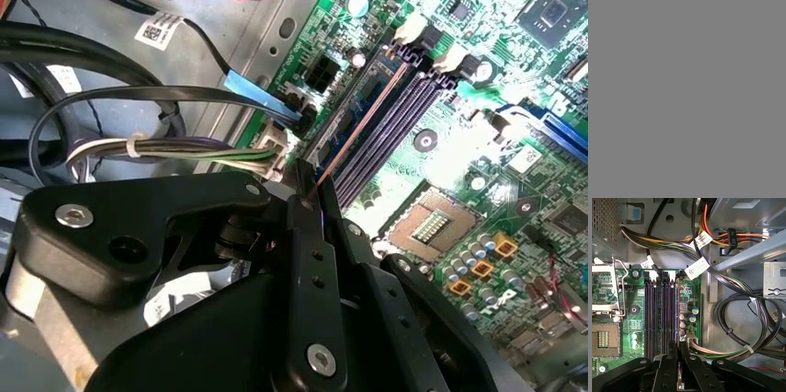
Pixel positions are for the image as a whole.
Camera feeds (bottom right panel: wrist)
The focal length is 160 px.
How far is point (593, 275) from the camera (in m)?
0.192
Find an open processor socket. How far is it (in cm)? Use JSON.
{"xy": [603, 339], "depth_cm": 19.4}
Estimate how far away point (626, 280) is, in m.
0.191
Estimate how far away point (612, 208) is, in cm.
14.7
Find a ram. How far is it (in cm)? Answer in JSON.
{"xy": [677, 311], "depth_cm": 18.6}
